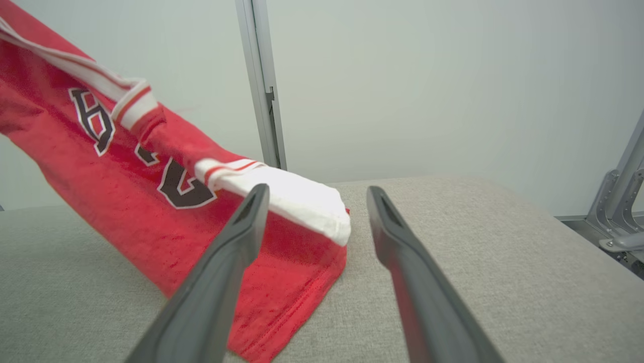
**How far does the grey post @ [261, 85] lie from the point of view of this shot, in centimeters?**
It's about 63.5 centimeters away.

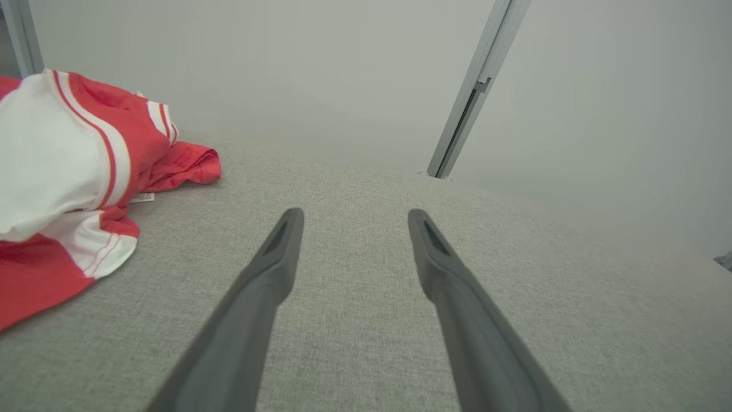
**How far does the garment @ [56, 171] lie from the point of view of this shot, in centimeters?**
It's about 17.3 centimeters away.

